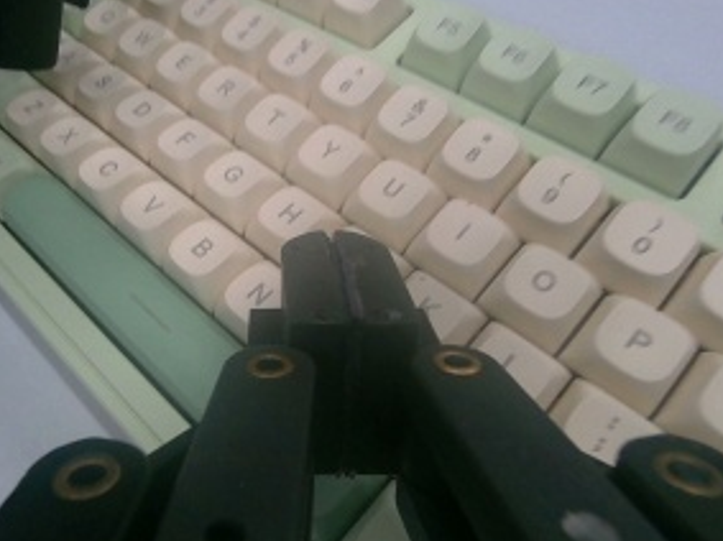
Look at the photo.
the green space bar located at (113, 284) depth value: 12 cm.
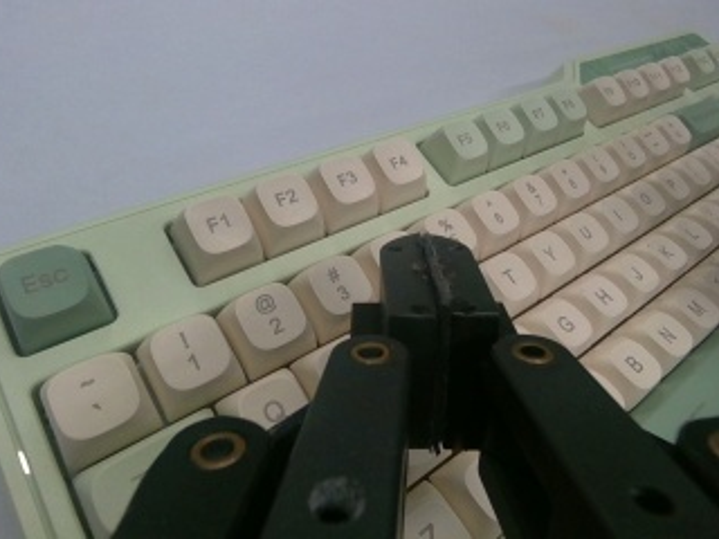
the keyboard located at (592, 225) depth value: 16 cm.
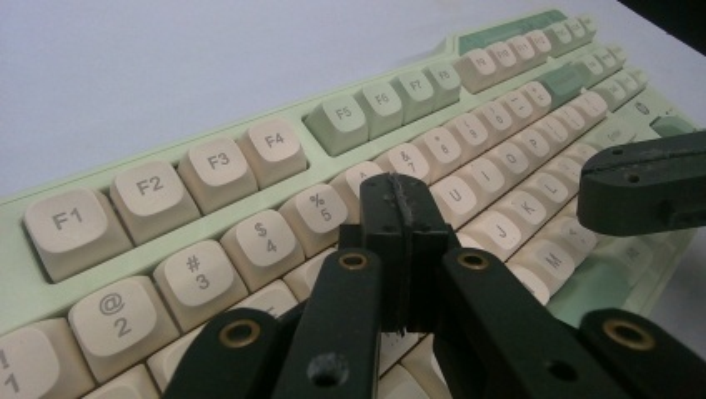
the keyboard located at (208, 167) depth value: 10 cm.
